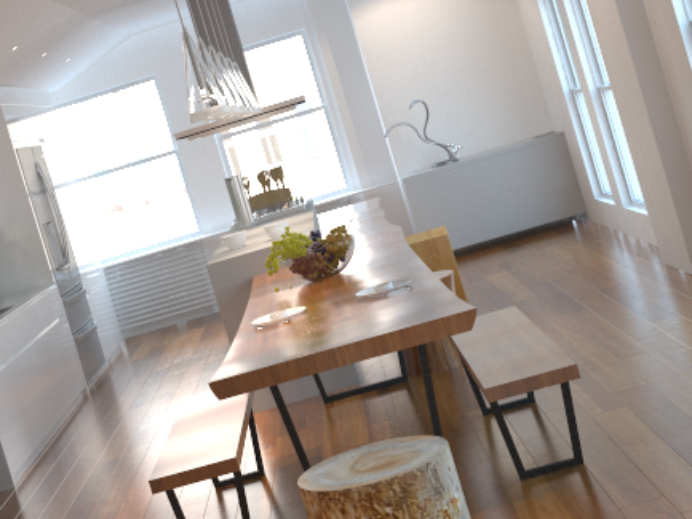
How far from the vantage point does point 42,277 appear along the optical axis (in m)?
9.76

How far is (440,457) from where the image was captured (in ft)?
13.6

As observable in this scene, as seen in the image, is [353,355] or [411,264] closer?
[353,355]

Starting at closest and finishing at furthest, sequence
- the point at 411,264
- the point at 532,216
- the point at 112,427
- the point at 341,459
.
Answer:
the point at 341,459 < the point at 411,264 < the point at 112,427 < the point at 532,216

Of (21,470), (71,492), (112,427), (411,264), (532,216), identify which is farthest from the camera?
(532,216)

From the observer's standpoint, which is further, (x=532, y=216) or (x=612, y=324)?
(x=532, y=216)

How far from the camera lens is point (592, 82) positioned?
9.91 metres

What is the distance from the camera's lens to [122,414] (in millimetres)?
8652

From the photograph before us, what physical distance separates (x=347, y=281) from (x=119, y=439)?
7.64 feet

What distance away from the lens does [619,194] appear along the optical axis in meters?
9.99

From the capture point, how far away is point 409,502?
4.08m

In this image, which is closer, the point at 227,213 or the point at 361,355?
the point at 361,355

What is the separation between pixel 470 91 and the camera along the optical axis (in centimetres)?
1174

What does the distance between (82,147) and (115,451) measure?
532cm

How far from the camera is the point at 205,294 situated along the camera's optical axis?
40.4 feet

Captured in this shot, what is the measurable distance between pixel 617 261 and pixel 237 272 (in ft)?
9.23

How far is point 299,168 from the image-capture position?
12421 millimetres

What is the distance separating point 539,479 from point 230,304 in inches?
110

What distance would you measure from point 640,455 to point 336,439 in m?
1.78

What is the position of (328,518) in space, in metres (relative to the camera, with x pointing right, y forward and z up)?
(-0.05, 4.13, -0.74)

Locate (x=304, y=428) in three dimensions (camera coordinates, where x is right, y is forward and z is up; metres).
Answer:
(-0.20, 6.88, -0.81)

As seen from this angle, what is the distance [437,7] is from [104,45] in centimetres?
274

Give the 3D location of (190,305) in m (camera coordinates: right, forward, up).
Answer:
(-1.36, 12.42, -0.41)
